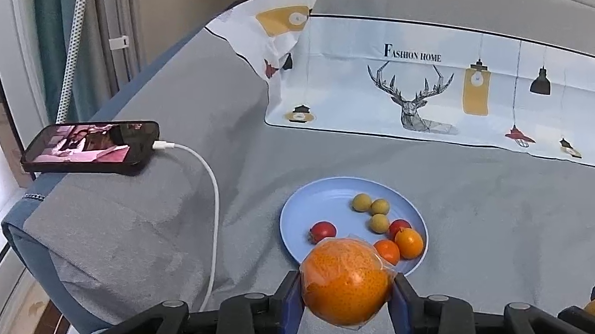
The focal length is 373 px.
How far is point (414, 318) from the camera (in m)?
0.098
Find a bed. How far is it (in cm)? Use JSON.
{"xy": [509, 216], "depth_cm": 56.4}
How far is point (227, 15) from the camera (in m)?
0.591
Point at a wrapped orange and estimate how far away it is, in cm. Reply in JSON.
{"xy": [346, 286], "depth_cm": 12.5}
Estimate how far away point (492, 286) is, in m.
0.455
